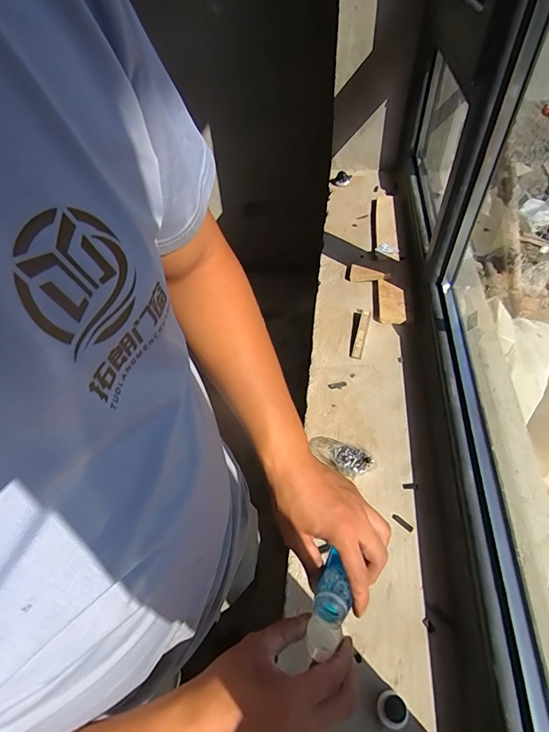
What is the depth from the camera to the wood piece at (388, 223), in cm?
111.1
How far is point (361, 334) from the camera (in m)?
0.82
